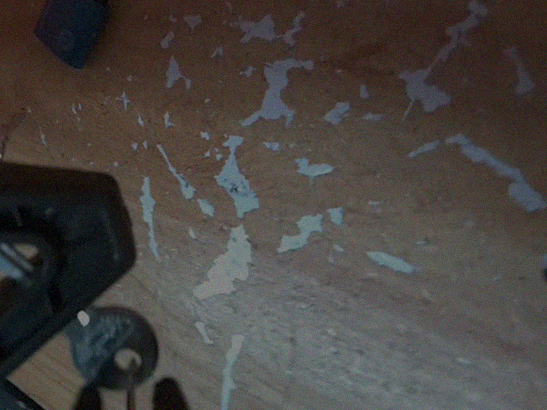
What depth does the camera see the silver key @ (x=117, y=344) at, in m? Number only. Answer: 0.091
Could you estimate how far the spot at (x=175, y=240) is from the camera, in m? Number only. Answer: 0.242
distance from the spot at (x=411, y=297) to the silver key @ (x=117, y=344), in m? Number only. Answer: 0.136
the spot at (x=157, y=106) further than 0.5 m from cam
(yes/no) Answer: no
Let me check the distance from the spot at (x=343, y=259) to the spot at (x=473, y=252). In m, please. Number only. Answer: 0.042
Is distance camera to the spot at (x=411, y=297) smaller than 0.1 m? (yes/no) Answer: no
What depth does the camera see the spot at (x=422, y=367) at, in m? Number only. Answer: 0.208
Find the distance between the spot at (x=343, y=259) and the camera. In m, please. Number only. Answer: 0.214
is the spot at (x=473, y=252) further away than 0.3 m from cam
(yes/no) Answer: no
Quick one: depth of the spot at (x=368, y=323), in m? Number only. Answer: 0.213
